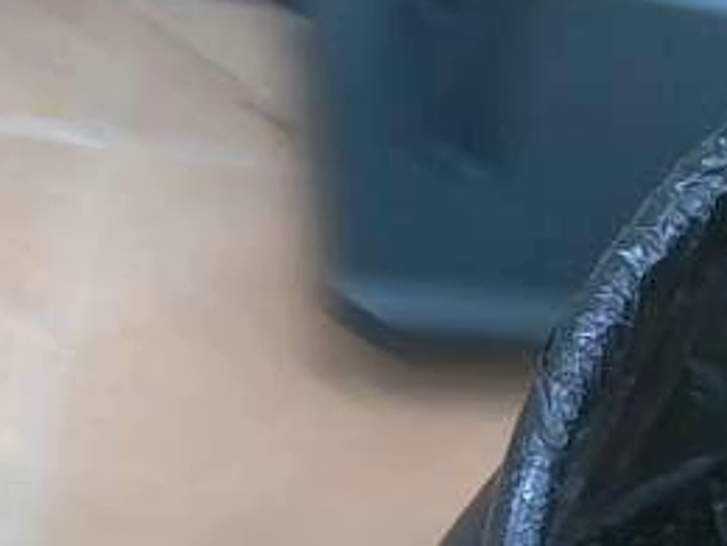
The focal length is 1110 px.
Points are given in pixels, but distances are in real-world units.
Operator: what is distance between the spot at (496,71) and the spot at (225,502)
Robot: 11.4 in
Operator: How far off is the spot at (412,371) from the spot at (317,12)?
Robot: 11.0 in
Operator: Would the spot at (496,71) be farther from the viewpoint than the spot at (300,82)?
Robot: No
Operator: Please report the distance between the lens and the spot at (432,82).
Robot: 29.6 in
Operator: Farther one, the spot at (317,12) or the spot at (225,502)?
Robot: The spot at (317,12)
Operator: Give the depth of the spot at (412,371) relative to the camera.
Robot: 26.5 in
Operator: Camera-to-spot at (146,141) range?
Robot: 31.2 in
